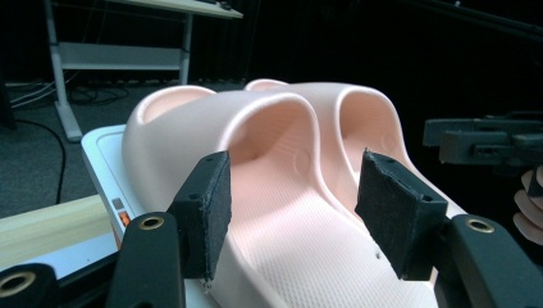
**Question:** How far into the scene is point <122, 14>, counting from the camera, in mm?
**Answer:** 1738 mm

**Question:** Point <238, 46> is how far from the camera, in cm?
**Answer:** 249.6 cm

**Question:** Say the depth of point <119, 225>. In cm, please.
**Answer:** 15.5 cm

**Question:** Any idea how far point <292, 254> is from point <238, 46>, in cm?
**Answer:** 258.8 cm

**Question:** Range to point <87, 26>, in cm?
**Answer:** 167.5 cm

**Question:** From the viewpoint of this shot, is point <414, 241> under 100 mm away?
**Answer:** Yes

